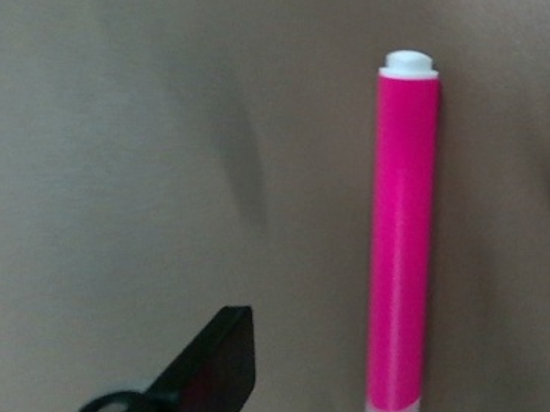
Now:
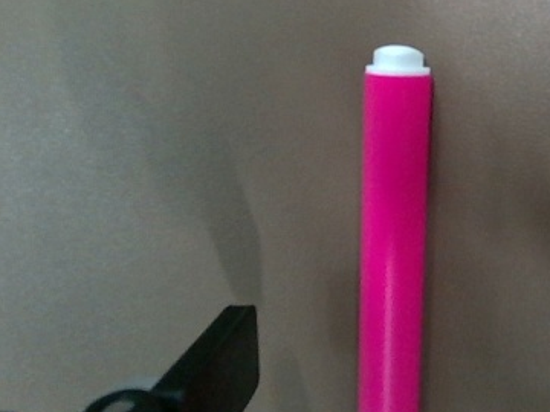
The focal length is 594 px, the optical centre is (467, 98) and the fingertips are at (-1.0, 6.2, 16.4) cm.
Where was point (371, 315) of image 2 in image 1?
[380, 294]
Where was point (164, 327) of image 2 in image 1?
[192, 297]
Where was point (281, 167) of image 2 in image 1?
[301, 154]
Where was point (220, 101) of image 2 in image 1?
[247, 93]
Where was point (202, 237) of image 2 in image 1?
[228, 217]
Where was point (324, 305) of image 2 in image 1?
[336, 281]
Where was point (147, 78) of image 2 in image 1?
[181, 72]
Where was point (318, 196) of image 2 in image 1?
[334, 181]
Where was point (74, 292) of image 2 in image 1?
[113, 263]
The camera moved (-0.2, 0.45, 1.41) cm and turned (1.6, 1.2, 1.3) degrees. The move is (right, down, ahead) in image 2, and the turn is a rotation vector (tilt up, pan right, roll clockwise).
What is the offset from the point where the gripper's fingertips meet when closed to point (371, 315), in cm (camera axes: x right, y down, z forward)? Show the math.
Match in image 1: (380, 294)
Lens distortion: small
With the camera's turn undone = (380, 294) rotated by (-1.6, -1.2, -1.3) degrees = (371, 315)
Parallax in x = 371 - 371 = 0 px, too small to triangulate
Depth ≈ 13.4 cm
Right of the camera = (x - centre x) · depth / focal length = (371 - 467) · 13.4 / 594 = -2.2 cm
Down from the camera = (y - centre y) · depth / focal length = (315 - 98) · 13.4 / 594 = 4.9 cm
Offset = (right, down, depth) - fingertips = (-2.2, 4.9, 13.4) - (-1.0, 6.2, 16.4) = (-1.2, -1.3, -3.0) cm
Is that point where the fingertips would close? maybe
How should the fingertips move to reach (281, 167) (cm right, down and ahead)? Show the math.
Match in image 1: (301, 154)
Lens distortion: small
With the camera's turn undone = (301, 154) rotated by (-1.6, -1.2, -1.3) degrees = (288, 175)
Parallax in y = 175 - 167 = 8 px, too small to triangulate
Depth ≈ 14.7 cm
Right of the camera = (x - centre x) · depth / focal length = (281 - 467) · 14.7 / 594 = -4.6 cm
Down from the camera = (y - centre y) · depth / focal length = (167 - 98) · 14.7 / 594 = 1.7 cm
Offset = (right, down, depth) - fingertips = (-4.6, 1.7, 14.7) - (-1.0, 6.2, 16.4) = (-3.6, -4.5, -1.7) cm
Is that point where the fingertips would close? no
